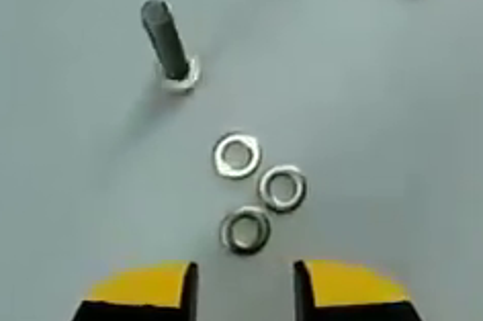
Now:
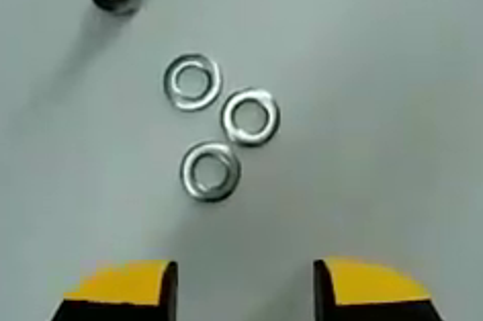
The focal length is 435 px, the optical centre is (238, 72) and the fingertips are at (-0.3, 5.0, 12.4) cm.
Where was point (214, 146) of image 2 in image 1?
[251, 208]
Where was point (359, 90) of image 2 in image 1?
[374, 170]
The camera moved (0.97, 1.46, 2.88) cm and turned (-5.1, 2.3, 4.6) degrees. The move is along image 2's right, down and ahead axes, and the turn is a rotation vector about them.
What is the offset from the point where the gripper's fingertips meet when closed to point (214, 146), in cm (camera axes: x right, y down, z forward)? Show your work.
Match in image 1: (251, 208)
Lens distortion: small
Without the rotation = (251, 208) rotated by (5.1, -2.3, -4.6) degrees = (243, 166)
Parallax in x = 243 - 214 = 29 px
Pixels from centre = 243 - 238 = 5 px
Depth = (focal length * move right - pixels from centre * move ahead) / parallax = (435 * 0.97 - 5 * 2.88) / 29 = (421.95 - 14.4) / 29 = 407.55 / 29 = 14.1 cm
Right of the camera = (x - centre x) * depth / focal length = (214 - 238) * 14.1 / 435 = -0.8 cm
Down from the camera = (y - centre y) * depth / focal length = (146 - 72) * 14.1 / 435 = 2.4 cm
Offset = (right, down, depth) - fingertips = (-0.8, 2.4, 14.1) - (-0.3, 5.0, 12.4) = (-0.5, -2.6, 1.7) cm
Would the fingertips close on that exact spot? no
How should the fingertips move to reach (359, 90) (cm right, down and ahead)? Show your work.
Match in image 1: (374, 170)
Lens distortion: too large to triangulate
Depth by eye ≈ 14.4 cm
Right of the camera = (x - centre x) * depth / focal length = (359 - 238) * 14.4 / 435 = 4.0 cm
Down from the camera = (y - centre y) * depth / focal length = (90 - 72) * 14.4 / 435 = 0.6 cm
Offset = (right, down, depth) - fingertips = (4.0, 0.6, 14.4) - (-0.3, 5.0, 12.4) = (4.3, -4.4, 2.0) cm
Would the fingertips close on that exact spot? no
